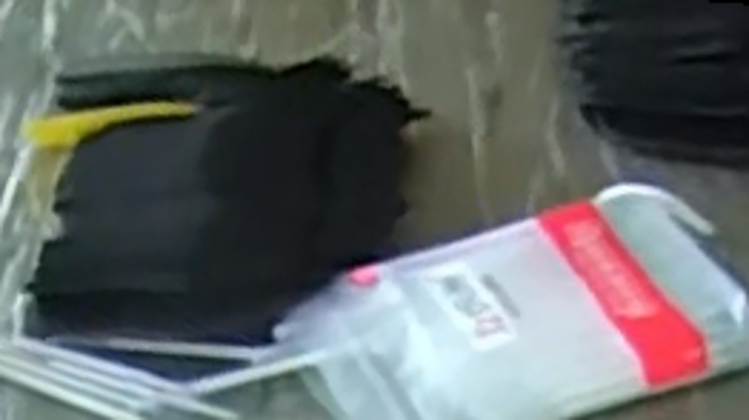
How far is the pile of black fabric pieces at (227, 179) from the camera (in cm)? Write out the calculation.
Opposite edges: (52, 200), (405, 200)
Actual size ≈ 15.6 cm
Size in pixels = 405 - 52 = 353 px
Focal length ≈ 1670 px
Depth = focal length * actual size / size in pixels = 1670 * 15.6 / 353 = 73.8 cm
